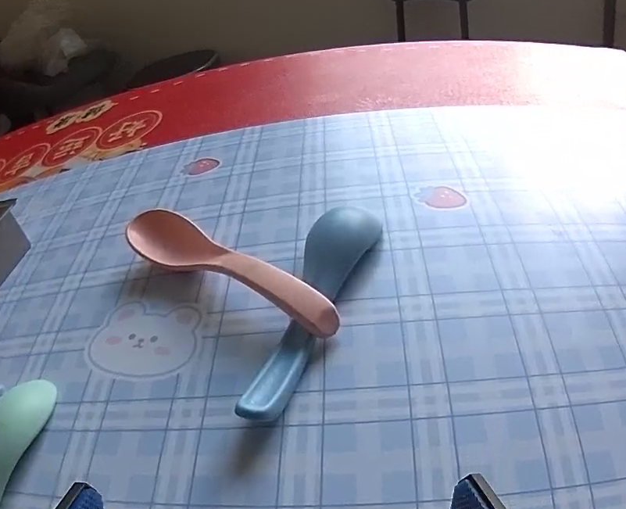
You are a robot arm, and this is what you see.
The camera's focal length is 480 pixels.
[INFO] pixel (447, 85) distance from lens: 422 millimeters
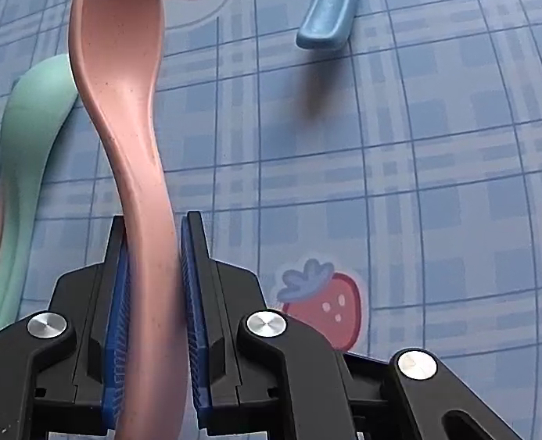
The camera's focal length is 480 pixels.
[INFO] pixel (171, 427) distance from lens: 102 millimeters
